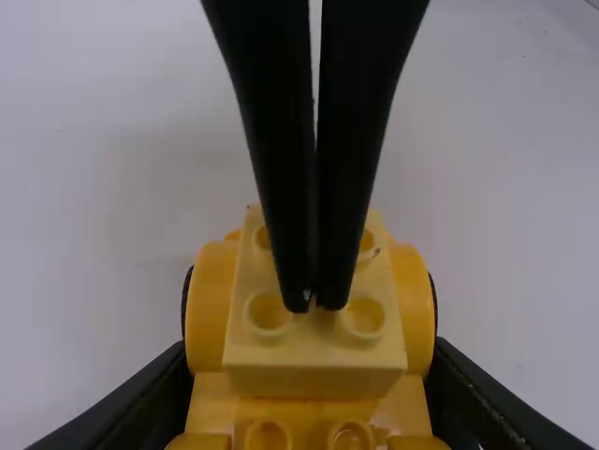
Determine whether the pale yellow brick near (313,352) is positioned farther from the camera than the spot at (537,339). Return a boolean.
False
